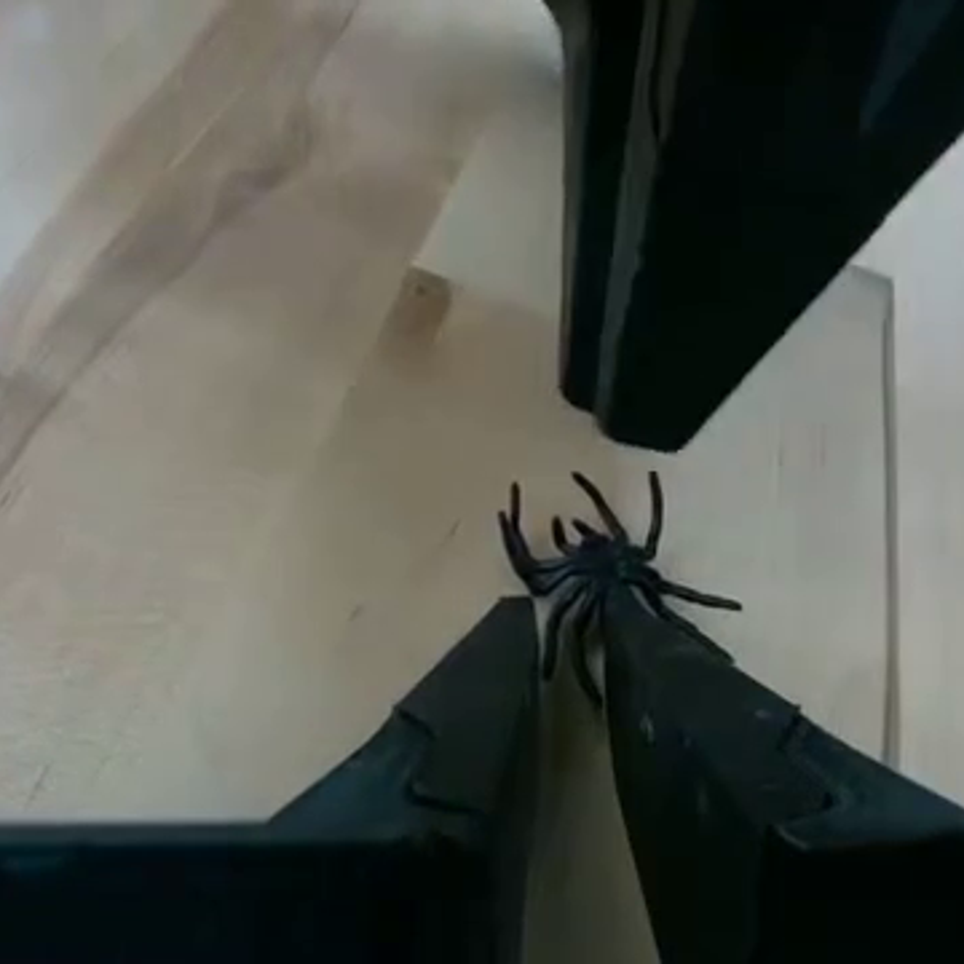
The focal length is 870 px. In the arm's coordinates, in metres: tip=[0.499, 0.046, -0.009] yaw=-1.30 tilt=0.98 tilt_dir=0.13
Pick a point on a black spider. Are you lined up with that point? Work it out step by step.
Black spider: pixel (601, 563)
Spot straight below the gripper: (565, 652)
Gap right in the image ≈ 0.006 m
Gap up in the image ≈ 0.013 m
Image right, in the arm's axes = (cos(yaw), sin(yaw)) = (cos(-1.30), sin(-1.30)) = (0.267, -0.964)
Image up, in the arm's axes = (-sin(yaw), cos(yaw)) = (0.964, 0.267)
Move = gap right * image right + gap up * image up = 0.006 * (0.267, -0.964) + 0.013 * (0.964, 0.267) = (0.014, -0.002) m
New position = tip + move = (0.499, 0.046) + (0.014, -0.002) = (0.513, 0.044) m
Distance to move = sqrt(0.014^2 + (-0.002)^2) = 0.014 m
Lined up (within 0.02 m)? 0.014 < 0.02, so yes
